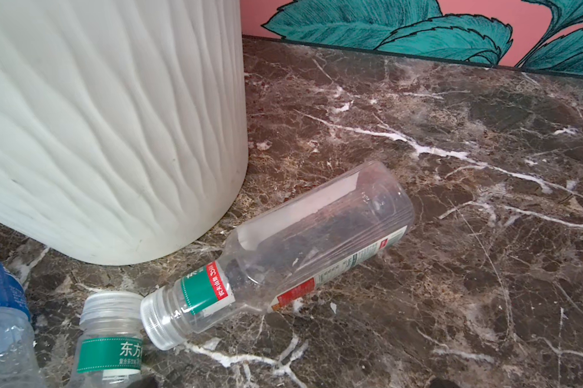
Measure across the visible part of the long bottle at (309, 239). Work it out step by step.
Physical span ≈ 20.1 cm
Edges: (145, 328), (403, 189)
Span in pixels = √((403 - 145)² + (328 - 189)²) = 293 px
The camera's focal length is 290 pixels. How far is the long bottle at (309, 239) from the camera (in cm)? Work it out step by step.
Depth = focal length · physical span / span in pixels = 290 · 20.1 / 293 = 19.9 cm
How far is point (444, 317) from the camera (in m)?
0.24
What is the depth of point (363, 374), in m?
0.22
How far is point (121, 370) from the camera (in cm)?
18.6
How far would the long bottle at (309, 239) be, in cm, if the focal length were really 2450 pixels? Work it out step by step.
Depth = focal length · physical span / span in pixels = 2450 · 20.1 / 293 = 168.1 cm
